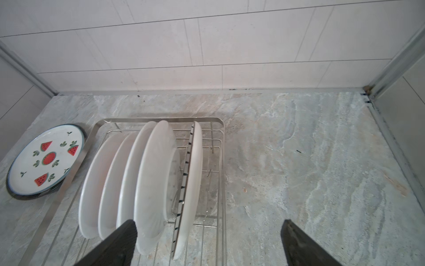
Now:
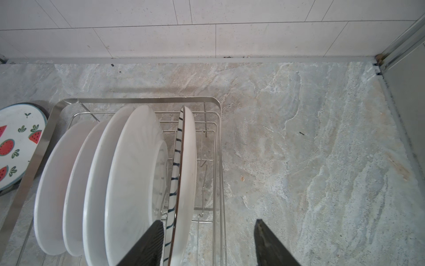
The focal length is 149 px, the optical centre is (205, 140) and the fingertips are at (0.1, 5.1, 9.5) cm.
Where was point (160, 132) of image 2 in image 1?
[175, 145]
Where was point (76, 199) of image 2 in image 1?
[109, 195]
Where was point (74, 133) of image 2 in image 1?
[111, 142]
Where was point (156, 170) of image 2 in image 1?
[169, 178]
